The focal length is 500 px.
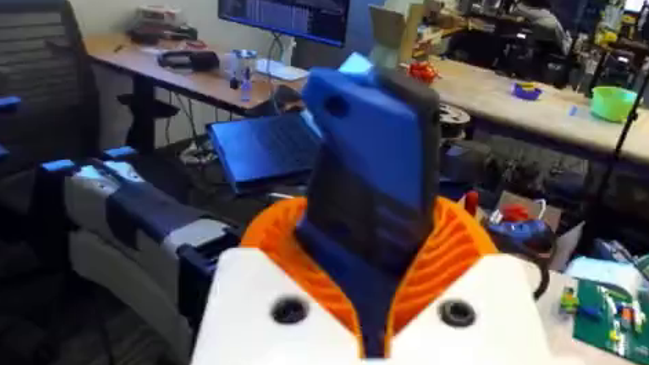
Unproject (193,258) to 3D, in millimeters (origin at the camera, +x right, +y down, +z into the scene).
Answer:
(-102, 59, 406)

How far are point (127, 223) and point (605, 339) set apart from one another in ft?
2.059

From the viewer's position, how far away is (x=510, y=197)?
1.183 m

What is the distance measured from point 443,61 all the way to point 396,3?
24.65 inches

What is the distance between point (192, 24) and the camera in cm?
283.8

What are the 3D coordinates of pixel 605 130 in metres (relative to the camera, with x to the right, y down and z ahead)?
(1.197, -0.223, 2.066)

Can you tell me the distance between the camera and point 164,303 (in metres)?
0.451

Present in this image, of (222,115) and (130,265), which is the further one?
(222,115)

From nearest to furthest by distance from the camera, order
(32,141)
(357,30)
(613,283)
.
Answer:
(613,283)
(32,141)
(357,30)

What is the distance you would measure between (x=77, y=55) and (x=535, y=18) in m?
3.725

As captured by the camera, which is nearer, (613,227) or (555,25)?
(613,227)

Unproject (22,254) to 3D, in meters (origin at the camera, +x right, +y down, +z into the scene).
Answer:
(-1.205, 0.286, 2.110)

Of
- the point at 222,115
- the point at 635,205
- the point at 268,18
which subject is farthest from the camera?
the point at 222,115

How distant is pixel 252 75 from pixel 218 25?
1.219 m

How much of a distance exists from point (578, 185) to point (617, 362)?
87.20 inches

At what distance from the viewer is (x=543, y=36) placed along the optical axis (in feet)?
13.902

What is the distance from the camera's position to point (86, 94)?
1902 millimetres

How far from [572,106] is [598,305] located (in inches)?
74.22

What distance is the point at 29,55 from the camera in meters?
1.717

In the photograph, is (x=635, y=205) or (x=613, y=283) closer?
(x=613, y=283)

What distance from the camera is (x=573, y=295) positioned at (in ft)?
2.499

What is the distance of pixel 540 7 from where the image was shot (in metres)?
4.446

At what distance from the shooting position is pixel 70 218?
51.6cm
